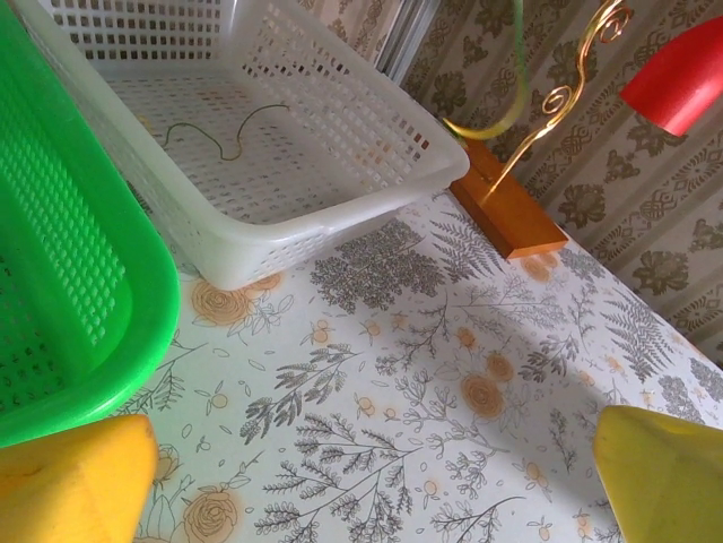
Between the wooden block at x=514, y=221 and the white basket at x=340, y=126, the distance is 23.9 cm.
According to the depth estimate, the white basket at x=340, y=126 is 45.9 cm from the camera.
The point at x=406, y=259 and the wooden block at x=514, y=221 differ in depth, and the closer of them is the point at x=406, y=259.
